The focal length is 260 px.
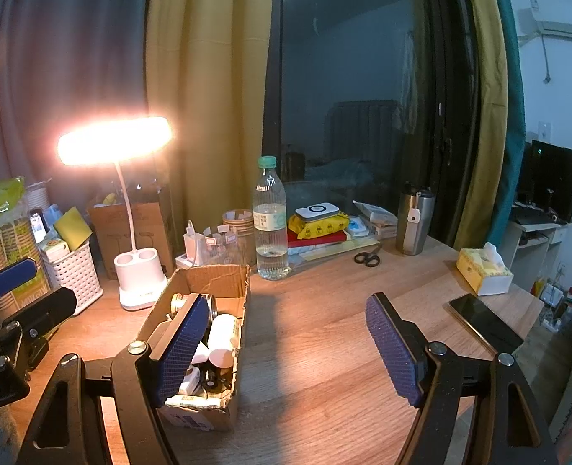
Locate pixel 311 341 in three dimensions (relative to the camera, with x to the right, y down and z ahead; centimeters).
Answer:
(3.7, 16.0, 35.7)

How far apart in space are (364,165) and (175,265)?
0.772 meters

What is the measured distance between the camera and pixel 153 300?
41.0 centimetres

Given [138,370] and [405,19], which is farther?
[405,19]

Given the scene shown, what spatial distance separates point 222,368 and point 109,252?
35.3 centimetres

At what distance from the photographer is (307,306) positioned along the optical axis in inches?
17.02

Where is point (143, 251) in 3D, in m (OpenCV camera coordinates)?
(-0.279, 0.039, 0.450)

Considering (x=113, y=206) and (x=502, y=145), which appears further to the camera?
(x=502, y=145)

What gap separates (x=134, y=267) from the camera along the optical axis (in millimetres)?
413

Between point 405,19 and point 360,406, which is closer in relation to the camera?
point 360,406

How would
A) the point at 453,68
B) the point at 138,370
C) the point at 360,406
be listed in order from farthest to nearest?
the point at 453,68 > the point at 360,406 > the point at 138,370

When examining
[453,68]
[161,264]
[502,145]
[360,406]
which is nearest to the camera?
[360,406]

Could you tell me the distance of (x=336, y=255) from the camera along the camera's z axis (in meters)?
0.591

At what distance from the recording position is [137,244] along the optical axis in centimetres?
46.0

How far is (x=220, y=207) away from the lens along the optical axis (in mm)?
603

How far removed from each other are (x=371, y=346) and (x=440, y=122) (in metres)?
1.051

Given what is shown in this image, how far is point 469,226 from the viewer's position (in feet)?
3.209

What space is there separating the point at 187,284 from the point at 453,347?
0.454m

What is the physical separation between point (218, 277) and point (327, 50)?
29.46 inches

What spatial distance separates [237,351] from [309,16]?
0.874 meters

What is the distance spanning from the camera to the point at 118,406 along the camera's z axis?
0.046m

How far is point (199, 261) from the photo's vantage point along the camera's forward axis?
49.5cm

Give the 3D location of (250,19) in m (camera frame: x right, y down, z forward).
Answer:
(-0.076, -0.450, 0.405)
